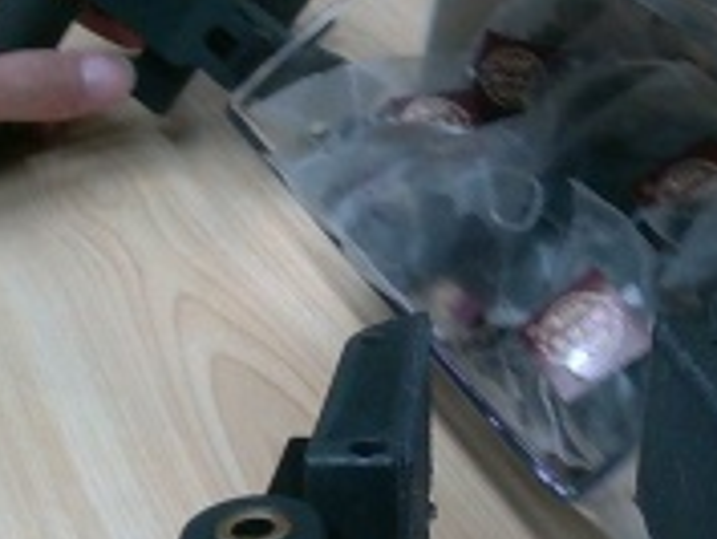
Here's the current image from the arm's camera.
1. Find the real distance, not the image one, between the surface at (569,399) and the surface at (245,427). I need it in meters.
0.113 meters
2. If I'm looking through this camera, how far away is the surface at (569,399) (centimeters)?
15.0 centimeters
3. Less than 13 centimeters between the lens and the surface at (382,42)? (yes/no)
no
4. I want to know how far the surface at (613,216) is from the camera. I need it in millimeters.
162 millimeters
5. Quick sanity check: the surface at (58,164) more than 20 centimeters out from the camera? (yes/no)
yes
